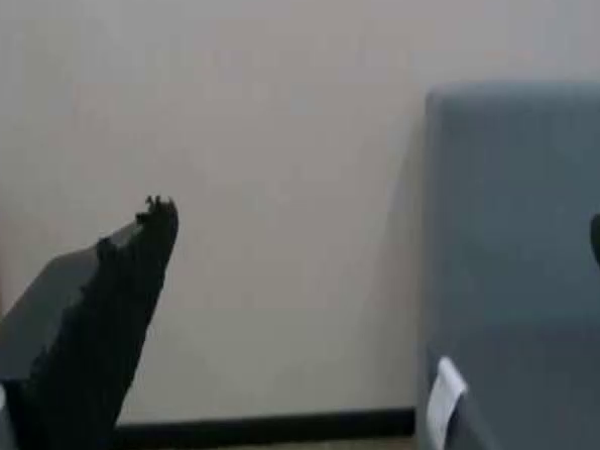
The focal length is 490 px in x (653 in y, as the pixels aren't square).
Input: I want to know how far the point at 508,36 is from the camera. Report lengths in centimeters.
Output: Roughly 88.9 centimeters.
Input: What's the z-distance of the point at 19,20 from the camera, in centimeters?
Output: Depth: 89.3 centimeters.
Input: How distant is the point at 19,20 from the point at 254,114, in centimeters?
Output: I'd say 42.1 centimeters.
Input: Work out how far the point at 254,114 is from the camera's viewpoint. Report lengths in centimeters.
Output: Roughly 92.3 centimeters from the viewpoint.
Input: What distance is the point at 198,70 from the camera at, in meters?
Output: The point at 198,70 sits about 0.907 meters away.
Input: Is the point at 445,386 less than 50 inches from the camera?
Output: yes
